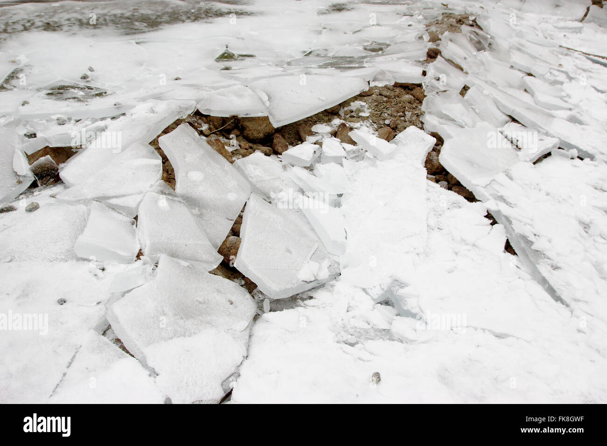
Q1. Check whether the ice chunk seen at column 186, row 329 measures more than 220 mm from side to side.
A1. Yes

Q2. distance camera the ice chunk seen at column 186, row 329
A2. The ice chunk seen at column 186, row 329 is at a depth of 1593 mm.

